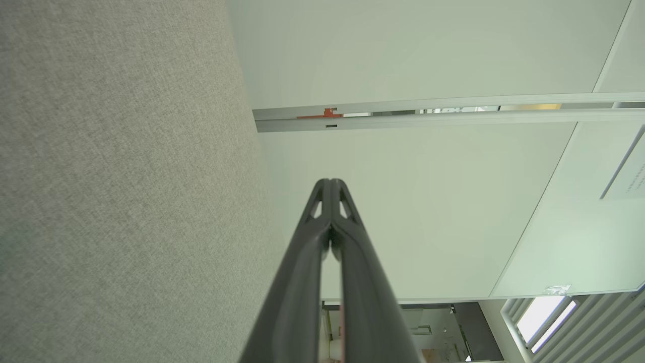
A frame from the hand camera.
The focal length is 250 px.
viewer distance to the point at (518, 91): 662 mm.
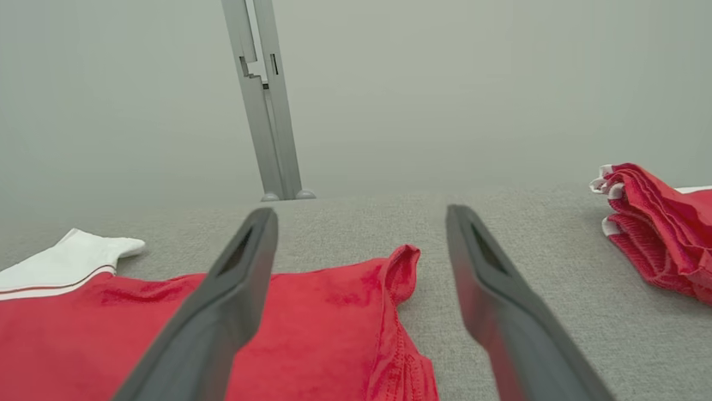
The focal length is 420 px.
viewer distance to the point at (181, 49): 723 mm.
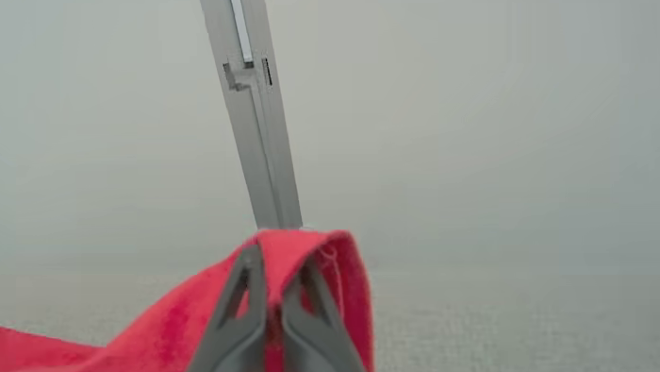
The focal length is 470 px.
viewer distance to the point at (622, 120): 613 mm.
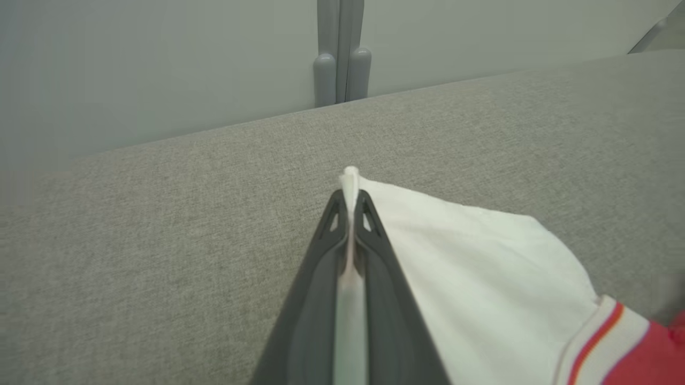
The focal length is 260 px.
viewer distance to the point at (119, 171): 170 mm.
